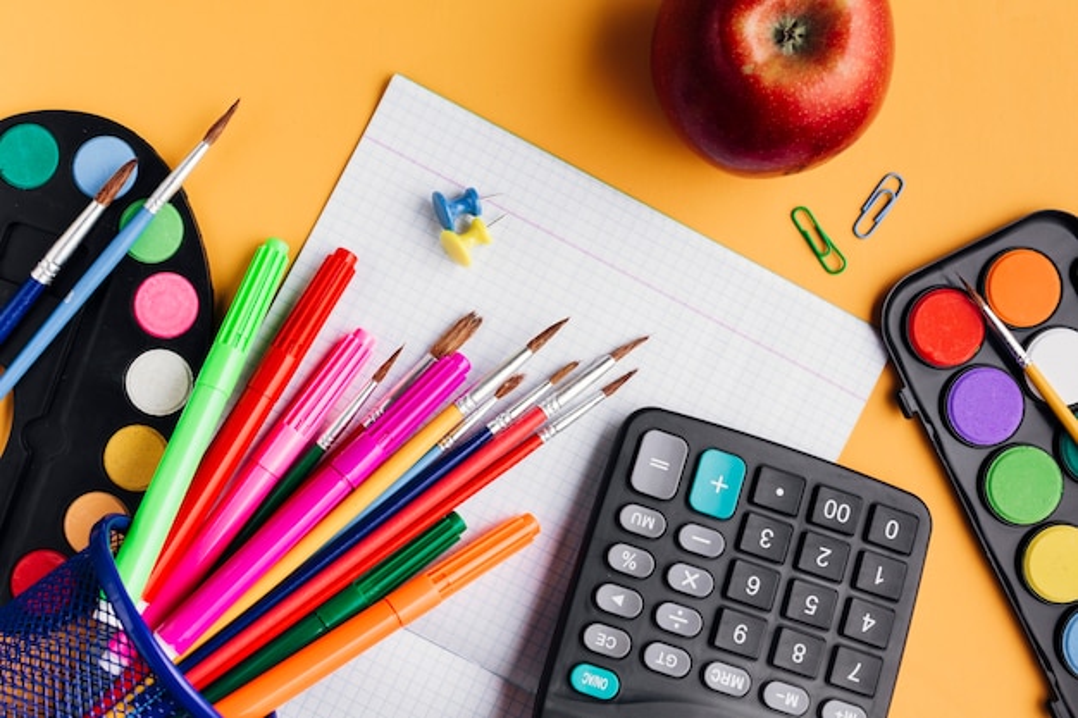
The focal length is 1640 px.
Question: What's the camera depth reading for the green paper clip at (x=818, y=241)?
1. 1579 millimetres
2. 353 millimetres
3. 582 millimetres
4. 958 millimetres
Answer: 3

Question: What's the camera depth reading for the teal plus button at (x=717, y=484)?
1. 557 millimetres
2. 934 millimetres
3. 333 millimetres
4. 1565 millimetres
Answer: 1

Question: What's the camera depth reading for the green marker at (x=198, y=417)?
1. 525 millimetres
2. 1025 millimetres
3. 2000 millimetres
Answer: 1

Question: What's the camera depth reading for the pink marker at (x=312, y=505)?
1. 534 millimetres
2. 351 millimetres
Answer: 1

Question: What's the camera depth reading for pixel (x=458, y=271)?
1. 1627 millimetres
2. 566 millimetres
3. 2759 millimetres
4. 959 millimetres
Answer: 2

